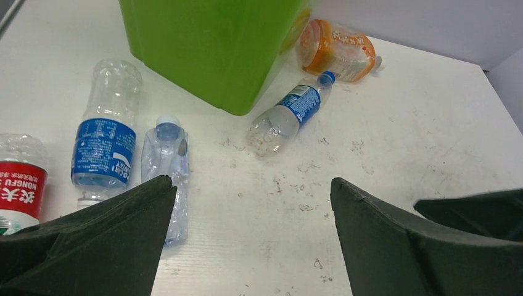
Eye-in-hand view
How far does the camera sit from the orange juice bottle at (335,49), in cm? No need to be exact. Tell me briefly. -> Estimated at 51 cm.
In gripper-forward terms, how far away is the dark red label from the tips, in cm? No need to be exact. Tell me briefly. -> Close to 6 cm.
Which side of the fingers is the dark red label on, and how far over, in cm? No need to be exact. Tell me briefly. -> Roughly 24 cm to the left.
Side of the blue-labelled bottle at (106,135) with respect to the end effector: left or right? Tell me briefly. -> Left, that's it.
Robot, how far forward along the tool axis is the blue-labelled bottle at (106,135) from your fingertips, in cm? No need to be exact. Tell me briefly. -> Around 12 cm forward.
Does the end effector need a leftward or rightward shift to align with the orange juice bottle at (335,49)? Tell me briefly. -> From what I can see, right.
